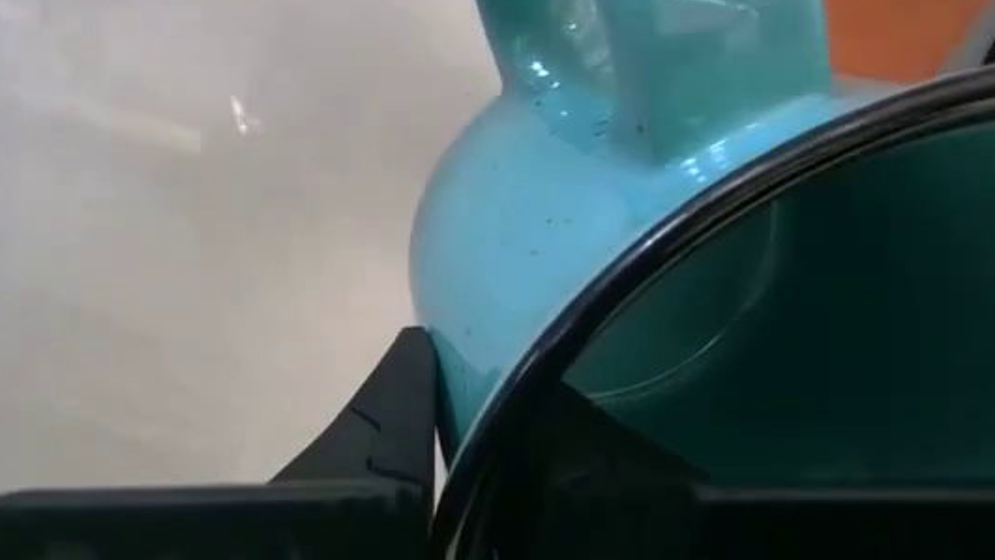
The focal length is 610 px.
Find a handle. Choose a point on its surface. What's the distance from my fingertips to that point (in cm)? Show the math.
Where the fingertips would meet: pixel (469, 359), depth ≈ 10.9 cm
Handle: pixel (649, 8), depth ≈ 7.8 cm
Ahead = object depth − fingertip depth = 7.8 − 10.9 = -3.1 cm
Right of the fingertips ≈ 2.0 cm
Down from the fingertips ≈ -5.0 cm
Straight-line distance = √(ahead² + right² + down²) = √((-3.1)² + 2.0² + (-5.0)²) = 6.2 cm
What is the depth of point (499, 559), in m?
0.082
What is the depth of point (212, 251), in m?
0.236
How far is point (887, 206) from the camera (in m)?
0.108
